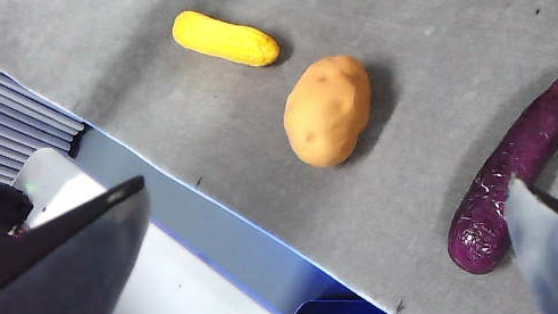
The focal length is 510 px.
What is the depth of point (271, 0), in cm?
53.9
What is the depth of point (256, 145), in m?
0.469
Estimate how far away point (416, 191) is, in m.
0.387
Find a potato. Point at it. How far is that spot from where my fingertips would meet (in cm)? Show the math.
Where the fingertips would meet: pixel (329, 189), depth: about 13.4 cm
Potato: pixel (326, 110), depth: about 38.5 cm
Ahead = object depth - fingertip depth = 38.5 - 13.4 = 25.1 cm
Right of the fingertips: about -0.2 cm
Down from the fingertips: about -1.0 cm
Distance = sqrt(ahead^2 + right^2 + down^2) = sqrt(25.1^2 + (-0.2)^2 + (-1.0)^2) = 25.1 cm
